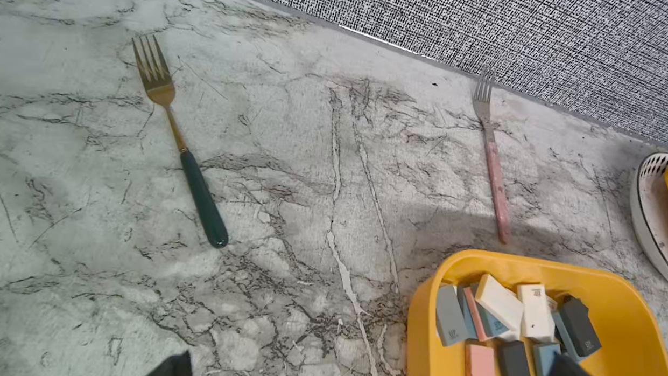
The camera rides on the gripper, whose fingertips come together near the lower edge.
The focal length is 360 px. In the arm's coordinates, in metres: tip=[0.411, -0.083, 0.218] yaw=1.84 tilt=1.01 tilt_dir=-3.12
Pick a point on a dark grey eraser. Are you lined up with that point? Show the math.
Dark grey eraser: at (451, 330)
Going straight down, the gripper lands at: (259, 371)
Error right in the picture: about 0.152 m
Error up in the picture: about 0.030 m
Picture right, in the arm's axes = (cos(yaw), sin(yaw)) = (cos(1.84), sin(1.84)) = (-0.266, 0.964)
Picture up, in the arm's axes = (-sin(yaw), cos(yaw)) = (-0.964, -0.266)
Move = error right * picture right + error up * picture up = 0.152 * (-0.266, 0.964) + 0.030 * (-0.964, -0.266) = (-0.069, 0.139) m
New position = tip + move = (0.411, -0.083) + (-0.069, 0.139) = (0.342, 0.056) m
Length of the move = sqrt((-0.069)^2 + 0.139^2) = 0.155 m
Lined up (within 0.02 m)? 0.155 >= 0.02, so no
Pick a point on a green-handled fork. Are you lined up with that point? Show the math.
Green-handled fork: at (153, 70)
Going straight down, the gripper lands at: (259, 371)
Error right in the picture: about -0.124 m
Error up in the picture: about 0.225 m
Picture right, in the arm's axes = (cos(yaw), sin(yaw)) = (cos(1.84), sin(1.84)) = (-0.266, 0.964)
Picture up, in the arm's axes = (-sin(yaw), cos(yaw)) = (-0.964, -0.266)
Move = error right * picture right + error up * picture up = -0.124 * (-0.266, 0.964) + 0.225 * (-0.964, -0.266) = (-0.184, -0.179) m
New position = tip + move = (0.411, -0.083) + (-0.184, -0.179) = (0.227, -0.262) m
Length of the move = sqrt((-0.184)^2 + (-0.179)^2) = 0.257 m
Lined up (within 0.02 m)? 0.257 >= 0.02, so no
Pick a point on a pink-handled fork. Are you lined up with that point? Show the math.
Pink-handled fork: at (480, 99)
Going straight down, the gripper lands at: (259, 371)
Error right in the picture: about 0.238 m
Error up in the picture: about 0.289 m
Picture right, in the arm's axes = (cos(yaw), sin(yaw)) = (cos(1.84), sin(1.84)) = (-0.266, 0.964)
Picture up, in the arm's axes = (-sin(yaw), cos(yaw)) = (-0.964, -0.266)
Move = error right * picture right + error up * picture up = 0.238 * (-0.266, 0.964) + 0.289 * (-0.964, -0.266) = (-0.342, 0.153) m
New position = tip + move = (0.411, -0.083) + (-0.342, 0.153) = (0.069, 0.070) m
Length of the move = sqrt((-0.342)^2 + 0.153^2) = 0.375 m
Lined up (within 0.02 m)? 0.375 >= 0.02, so no
